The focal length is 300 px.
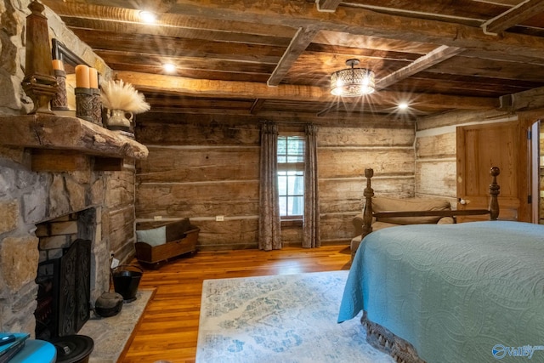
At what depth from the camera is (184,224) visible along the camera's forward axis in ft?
14.8

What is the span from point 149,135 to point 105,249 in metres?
2.46

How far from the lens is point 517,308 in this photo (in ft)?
3.65

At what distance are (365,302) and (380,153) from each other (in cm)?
386

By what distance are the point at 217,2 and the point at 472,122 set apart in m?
4.35

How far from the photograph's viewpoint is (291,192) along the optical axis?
5.25 m

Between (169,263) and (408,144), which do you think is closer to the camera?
(169,263)

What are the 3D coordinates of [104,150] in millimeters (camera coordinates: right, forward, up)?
(-912, 1604, 166)

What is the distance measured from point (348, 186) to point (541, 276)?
4.19 metres

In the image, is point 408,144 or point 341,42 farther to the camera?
point 408,144

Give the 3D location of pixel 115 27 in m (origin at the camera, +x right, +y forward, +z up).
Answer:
(-1.07, 2.01, 1.05)

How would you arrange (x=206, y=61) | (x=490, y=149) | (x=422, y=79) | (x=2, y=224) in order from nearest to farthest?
(x=2, y=224), (x=206, y=61), (x=422, y=79), (x=490, y=149)

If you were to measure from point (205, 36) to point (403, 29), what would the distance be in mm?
1344

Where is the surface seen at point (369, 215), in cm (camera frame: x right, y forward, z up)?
(80, 243, -28)

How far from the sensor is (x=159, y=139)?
4680 mm

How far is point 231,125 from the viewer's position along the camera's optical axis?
4.90 metres

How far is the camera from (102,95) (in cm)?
213

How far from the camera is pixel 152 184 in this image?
469 cm

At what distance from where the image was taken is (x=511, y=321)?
3.65ft

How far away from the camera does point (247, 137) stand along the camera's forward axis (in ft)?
16.3

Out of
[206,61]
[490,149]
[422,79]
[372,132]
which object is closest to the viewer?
[206,61]

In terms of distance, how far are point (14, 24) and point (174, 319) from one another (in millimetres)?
2305

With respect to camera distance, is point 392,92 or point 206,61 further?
point 392,92
